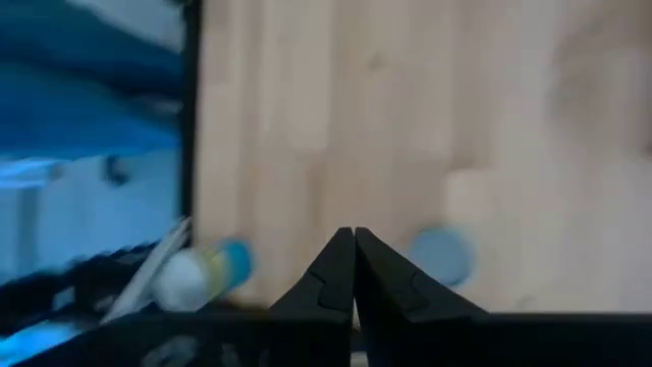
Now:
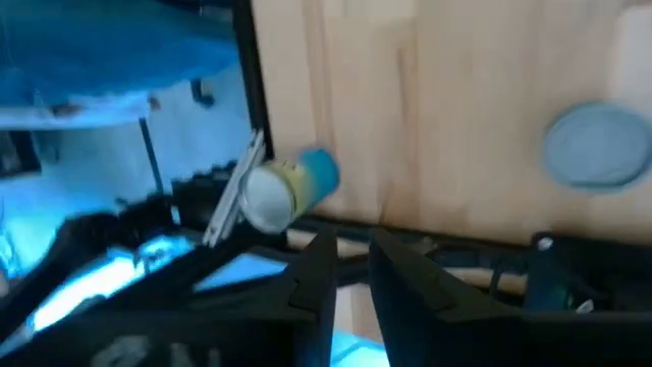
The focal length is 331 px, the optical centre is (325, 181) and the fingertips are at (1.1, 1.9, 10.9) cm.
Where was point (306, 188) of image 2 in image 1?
[222, 274]
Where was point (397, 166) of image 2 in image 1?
[303, 262]
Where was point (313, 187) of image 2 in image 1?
[228, 275]
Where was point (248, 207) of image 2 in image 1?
[164, 288]
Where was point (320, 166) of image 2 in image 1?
[236, 257]
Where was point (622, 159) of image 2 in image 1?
[451, 269]
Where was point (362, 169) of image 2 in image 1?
[273, 263]
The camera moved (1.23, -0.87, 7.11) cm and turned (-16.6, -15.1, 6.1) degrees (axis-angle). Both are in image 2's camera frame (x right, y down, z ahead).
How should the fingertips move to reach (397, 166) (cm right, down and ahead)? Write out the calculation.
In image 1: (303, 262)
Lens distortion: small
Corrected for the turn = (303, 262) rotated by (16.6, 15.1, -6.1) degrees = (395, 162)
Disparity in y = 162 - 166 = -4 px, too small to triangulate
Depth by eye ≈ 34.7 cm
Right of the camera = (x - centre x) × depth / focal length = (397 - 325) × 34.7 / 331 = 7.5 cm
Down from the camera = (y - centre y) × depth / focal length = (166 - 181) × 34.7 / 331 = -1.6 cm
From the fingertips = (right, down, depth) - fingertips = (7.5, -1.6, 34.7) - (1.1, 1.9, 10.9) = (6.4, -3.5, 23.8) cm
Between the fingers? no
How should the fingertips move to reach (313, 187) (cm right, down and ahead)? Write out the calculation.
In image 1: (228, 275)
Lens distortion: small, but the parallax is too slight for a reliable depth
Depth by eye ≈ 34.1 cm
Right of the camera = (x - centre x) × depth / focal length = (313 - 325) × 34.1 / 331 = -1.2 cm
Down from the camera = (y - centre y) × depth / focal length = (187 - 181) × 34.1 / 331 = 0.6 cm
From the fingertips = (right, down, depth) - fingertips = (-1.2, 0.6, 34.1) - (1.1, 1.9, 10.9) = (-2.3, -1.3, 23.2) cm
Between the fingers? no
